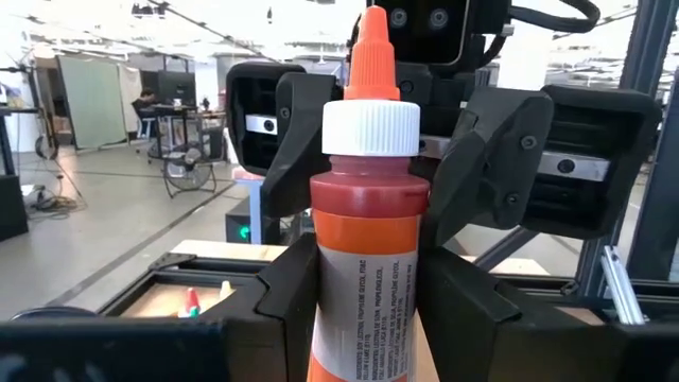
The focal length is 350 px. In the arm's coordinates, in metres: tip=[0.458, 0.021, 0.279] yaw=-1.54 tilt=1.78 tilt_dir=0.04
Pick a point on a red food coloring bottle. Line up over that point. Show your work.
Red food coloring bottle: pixel (369, 212)
Going straight down, the gripper lands at: (373, 253)
Error right in the image ≈ -0.004 m
Error up in the image ≈ -0.019 m (measured in the arm's xy plane; from this camera angle, the point appears above the landing spot)
Image right, in the arm's axes = (cos(yaw), sin(yaw)) = (cos(-1.54), sin(-1.54)) = (0.031, -1.000)
Image up, in the arm's axes = (-sin(yaw), cos(yaw)) = (1.000, 0.031)
Move = error right × image right + error up × image up = -0.004 × (0.031, -1.000) + (-0.019) × (1.000, 0.031) = (-0.019, 0.003) m
Target = tip + move = (0.458, 0.021) + (-0.019, 0.003) = (0.439, 0.024) m
Length of the move = √((-0.019)² + 0.003²) = 0.019 m
Lined up before the move (within 0.02 m)? 0.019 < 0.02, so yes
